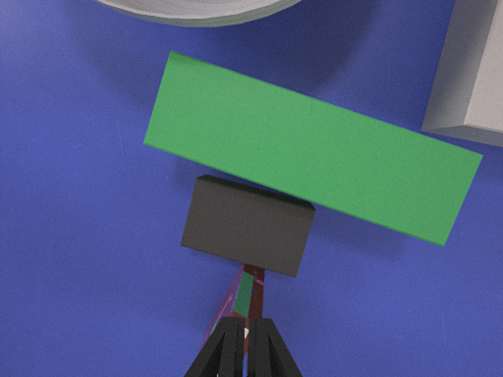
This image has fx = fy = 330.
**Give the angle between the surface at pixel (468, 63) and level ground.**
90 deg

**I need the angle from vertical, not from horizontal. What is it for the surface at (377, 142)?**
90 deg

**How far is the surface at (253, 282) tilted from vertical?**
0 deg

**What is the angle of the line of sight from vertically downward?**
7 deg

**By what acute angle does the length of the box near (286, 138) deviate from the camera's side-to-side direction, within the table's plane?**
19 deg

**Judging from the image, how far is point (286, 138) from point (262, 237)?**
5 centimetres

